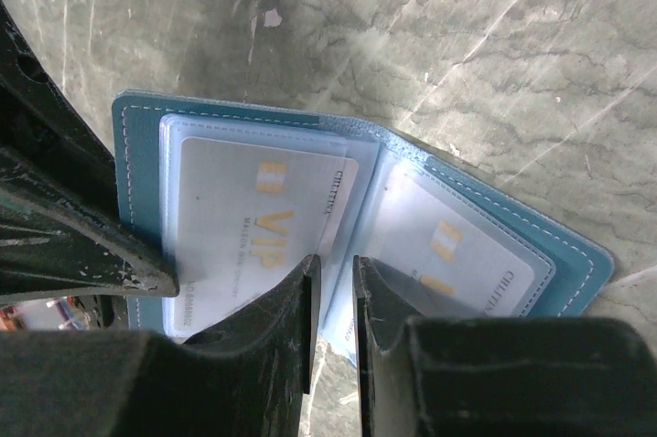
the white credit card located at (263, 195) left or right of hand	Left
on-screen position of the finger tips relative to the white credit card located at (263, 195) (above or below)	Below
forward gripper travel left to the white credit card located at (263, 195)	0.3 in
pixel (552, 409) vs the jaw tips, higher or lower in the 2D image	Lower
